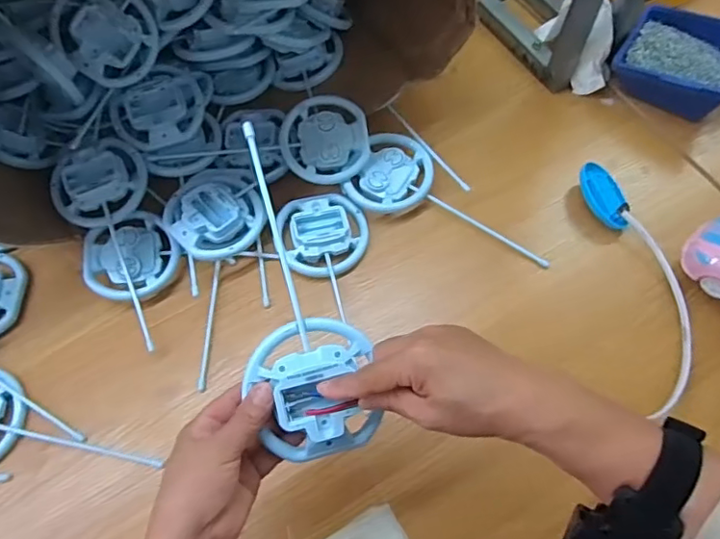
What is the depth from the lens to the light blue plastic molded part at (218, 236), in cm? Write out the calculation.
Edge pixels: (168, 200), (206, 385)
Physical size across the line of sight ≈ 20.2 cm
Apparent size = √((206 − 168)² + (385 − 200)²) = 189 px
Focal length ≈ 560 px
Depth = focal length × physical size / apparent size = 560 × 20.2 / 189 = 59.9 cm
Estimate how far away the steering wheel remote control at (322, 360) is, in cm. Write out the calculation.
Edge pixels: (251, 121), (301, 463)
Physical size across the line of sight ≈ 25.5 cm
Apparent size = √((301 − 251)² + (463 − 121)²) = 346 px
Depth = focal length × physical size / apparent size = 560 × 25.5 / 346 = 41.3 cm
